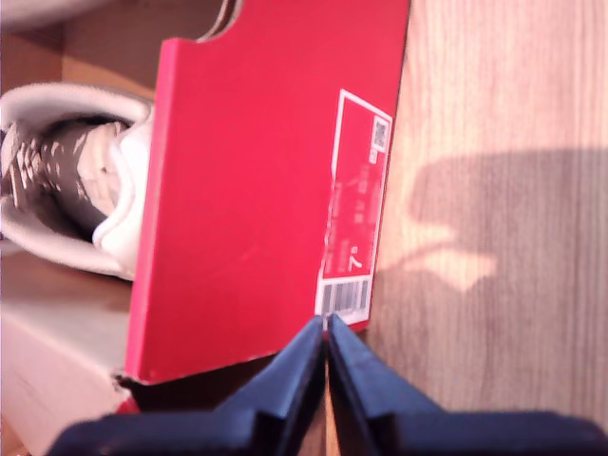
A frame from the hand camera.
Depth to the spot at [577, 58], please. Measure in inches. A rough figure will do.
6 in, roughly.
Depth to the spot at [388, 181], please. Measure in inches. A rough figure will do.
7 in, roughly.
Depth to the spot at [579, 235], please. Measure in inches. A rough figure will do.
6 in, roughly.
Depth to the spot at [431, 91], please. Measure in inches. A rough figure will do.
7 in, roughly.
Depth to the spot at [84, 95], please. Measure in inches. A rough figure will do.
7 in, roughly.
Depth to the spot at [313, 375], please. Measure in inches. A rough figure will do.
4 in, roughly.
